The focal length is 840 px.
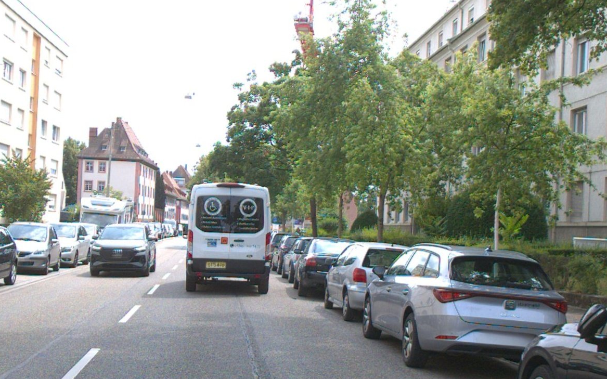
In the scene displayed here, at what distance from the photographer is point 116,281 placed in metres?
25.0

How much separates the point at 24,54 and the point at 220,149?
15824 millimetres

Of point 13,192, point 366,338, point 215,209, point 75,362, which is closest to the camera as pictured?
point 75,362

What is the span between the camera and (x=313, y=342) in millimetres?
11612

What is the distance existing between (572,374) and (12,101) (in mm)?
57011

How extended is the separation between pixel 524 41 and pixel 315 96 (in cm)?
2170

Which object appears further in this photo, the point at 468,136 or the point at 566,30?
the point at 468,136

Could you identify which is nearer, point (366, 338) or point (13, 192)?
point (366, 338)

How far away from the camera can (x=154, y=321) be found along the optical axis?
540 inches

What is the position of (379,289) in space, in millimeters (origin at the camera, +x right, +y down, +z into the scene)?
(1133, 1428, 12615)

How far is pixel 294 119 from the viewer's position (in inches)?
1481

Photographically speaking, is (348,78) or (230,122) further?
(230,122)

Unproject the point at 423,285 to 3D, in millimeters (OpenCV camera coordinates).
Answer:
(1452, 1108, 10288)

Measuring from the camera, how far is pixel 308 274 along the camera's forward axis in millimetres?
19785

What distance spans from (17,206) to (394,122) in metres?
24.9

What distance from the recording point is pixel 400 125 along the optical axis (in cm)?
3409

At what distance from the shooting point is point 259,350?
1051 cm

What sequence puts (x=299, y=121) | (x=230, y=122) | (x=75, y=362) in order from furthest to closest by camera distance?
(x=230, y=122)
(x=299, y=121)
(x=75, y=362)

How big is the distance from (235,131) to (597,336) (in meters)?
54.9

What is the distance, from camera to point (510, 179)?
21453 millimetres

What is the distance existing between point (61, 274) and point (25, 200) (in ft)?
73.6

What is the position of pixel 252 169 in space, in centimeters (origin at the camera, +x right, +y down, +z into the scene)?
(-362, -131, 5873)

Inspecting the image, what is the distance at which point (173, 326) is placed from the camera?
12.9m
